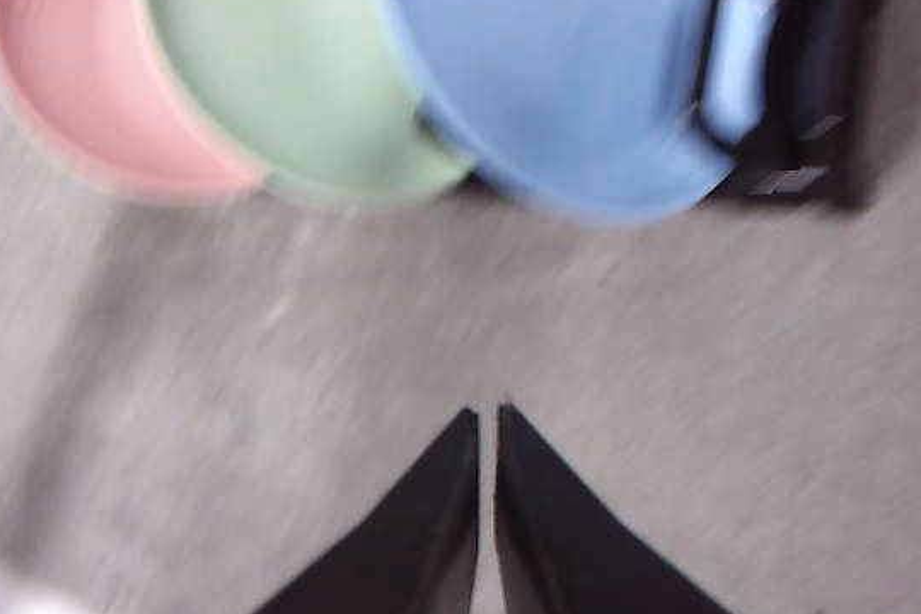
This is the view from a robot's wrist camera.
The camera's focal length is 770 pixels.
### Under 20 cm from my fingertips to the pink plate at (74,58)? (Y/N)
N

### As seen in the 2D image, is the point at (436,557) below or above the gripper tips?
below

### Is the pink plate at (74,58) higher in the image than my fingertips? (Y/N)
Y

